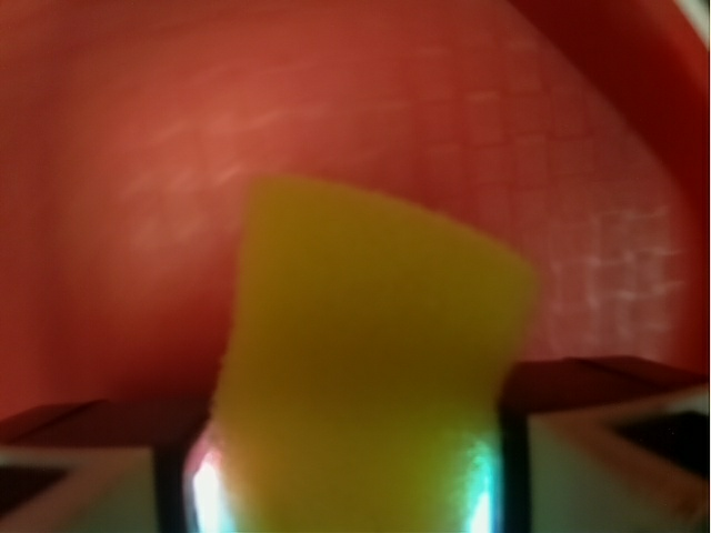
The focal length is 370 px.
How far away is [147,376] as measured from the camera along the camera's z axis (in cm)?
7.5

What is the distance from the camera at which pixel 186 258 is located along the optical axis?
0.073 meters

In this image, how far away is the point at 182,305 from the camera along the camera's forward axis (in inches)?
2.92
